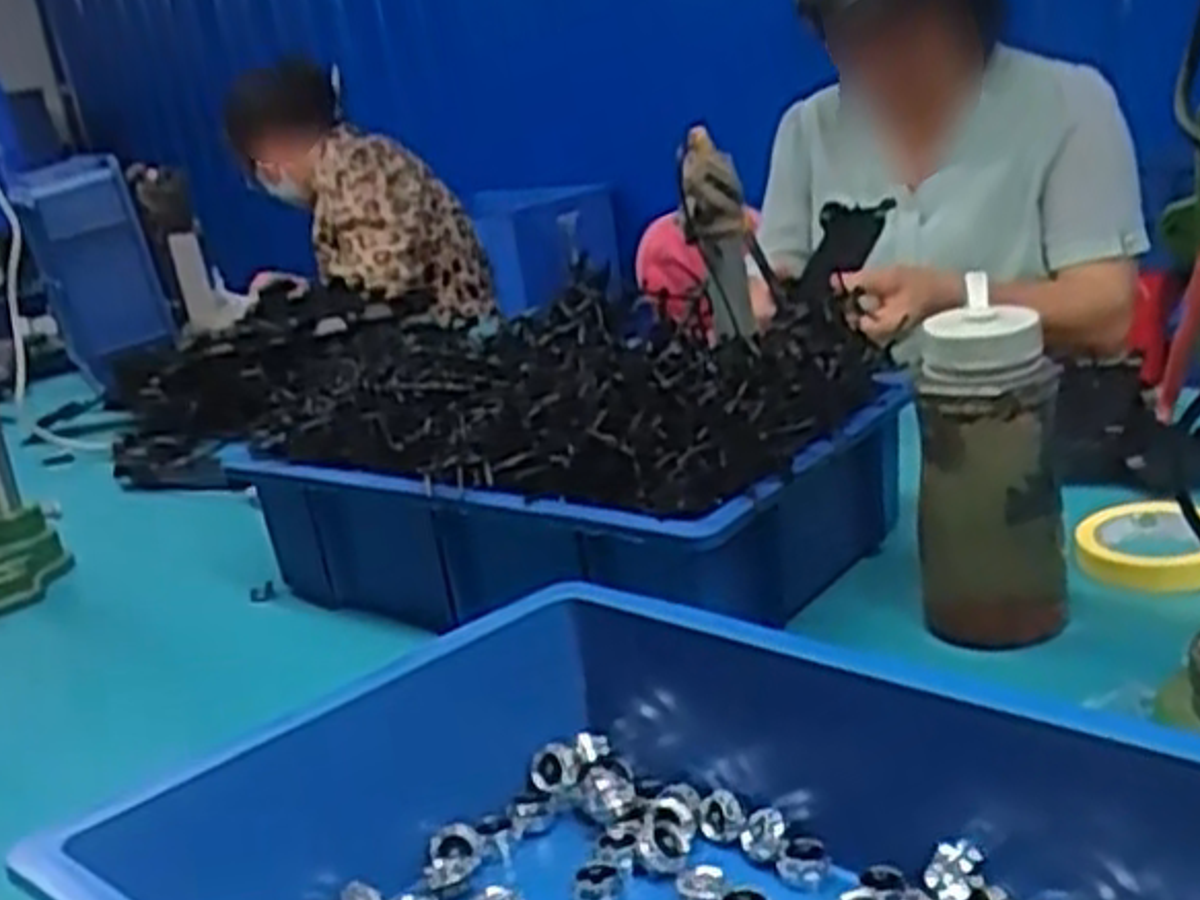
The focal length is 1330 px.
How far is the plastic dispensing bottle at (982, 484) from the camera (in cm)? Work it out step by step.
Edge pixels: (982, 273), (989, 649)
Actual size ≈ 23.7 cm
Size in pixels = √((989 - 982)² + (649 - 273)²) = 376 px
Depth = focal length · actual size / size in pixels = 1330 · 23.7 / 376 = 83.8 cm
